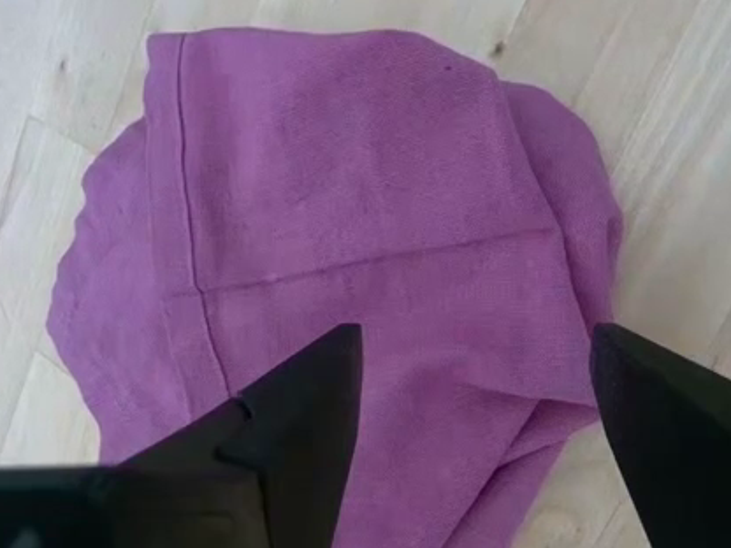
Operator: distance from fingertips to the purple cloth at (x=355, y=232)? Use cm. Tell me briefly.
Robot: Right now, the purple cloth at (x=355, y=232) is 6.9 cm from the gripper tips.
